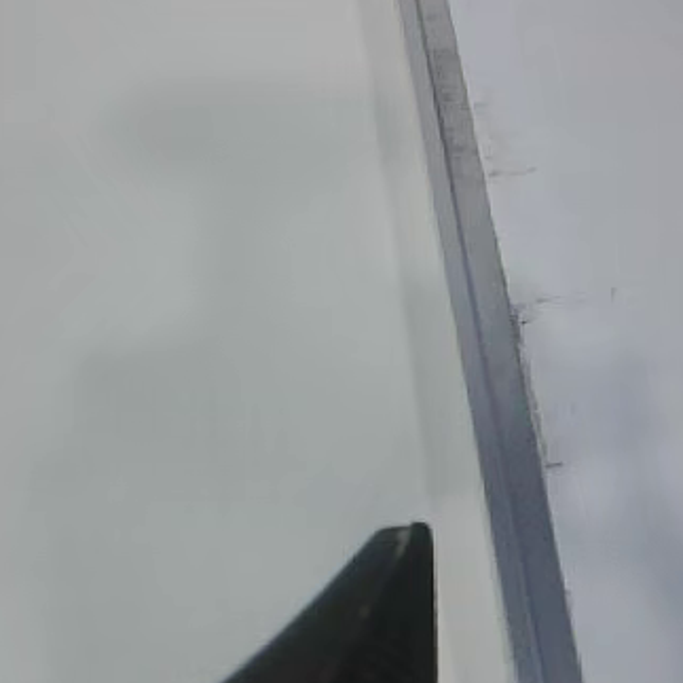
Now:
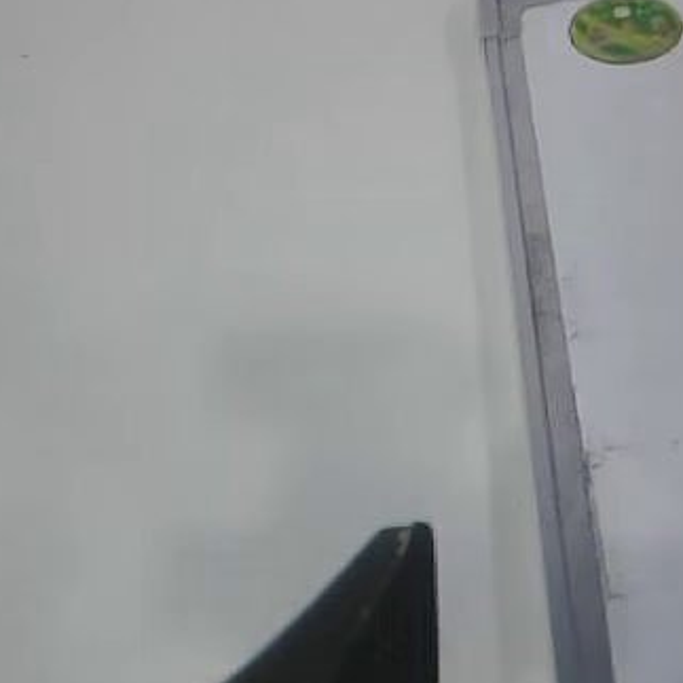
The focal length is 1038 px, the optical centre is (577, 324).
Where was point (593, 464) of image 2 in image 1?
[522, 319]
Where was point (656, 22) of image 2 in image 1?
out of view
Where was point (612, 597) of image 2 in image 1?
[551, 466]
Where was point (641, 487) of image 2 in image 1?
[577, 343]
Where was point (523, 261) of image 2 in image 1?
[428, 83]
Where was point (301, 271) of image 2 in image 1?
[167, 105]
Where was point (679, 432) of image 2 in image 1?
[616, 278]
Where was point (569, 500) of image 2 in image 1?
[499, 361]
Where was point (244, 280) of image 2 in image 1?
[100, 118]
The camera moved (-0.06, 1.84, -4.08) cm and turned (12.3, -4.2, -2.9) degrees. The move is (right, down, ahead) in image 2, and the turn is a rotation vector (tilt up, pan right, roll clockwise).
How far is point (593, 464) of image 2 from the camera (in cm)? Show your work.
In image 1: (522, 319)
Lens distortion: small
Without the rotation = (522, 319) rotated by (-12.3, 4.2, 2.9) degrees = (593, 544)
Parallax in y = 544 - 464 = 80 px
Pixels from centre = 544 - 324 = 220 px
Depth = (focal length * move down - pixels from centre * move ahead) / parallax = (1038 * 1.84 - 220 * (-4.08)) / 80 = (1909.92 - (-897.6)) / 80 = 2807.52 / 80 = 35.1 cm
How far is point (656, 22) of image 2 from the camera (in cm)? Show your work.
In image 1: out of view, so can't triangulate
Depth ≈ 49.8 cm
